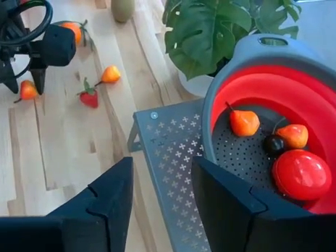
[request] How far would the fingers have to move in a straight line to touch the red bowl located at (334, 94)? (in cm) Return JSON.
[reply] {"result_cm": 25.7}
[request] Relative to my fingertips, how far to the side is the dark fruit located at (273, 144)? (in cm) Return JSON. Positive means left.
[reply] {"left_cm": -14.1}
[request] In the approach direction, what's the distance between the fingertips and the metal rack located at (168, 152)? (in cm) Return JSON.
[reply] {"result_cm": 15.3}
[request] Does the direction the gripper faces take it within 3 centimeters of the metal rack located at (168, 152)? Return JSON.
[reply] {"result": false}
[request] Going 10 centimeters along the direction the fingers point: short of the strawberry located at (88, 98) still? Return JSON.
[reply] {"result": true}
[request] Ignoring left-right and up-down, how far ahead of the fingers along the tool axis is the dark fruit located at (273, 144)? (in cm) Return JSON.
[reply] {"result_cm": 15.8}
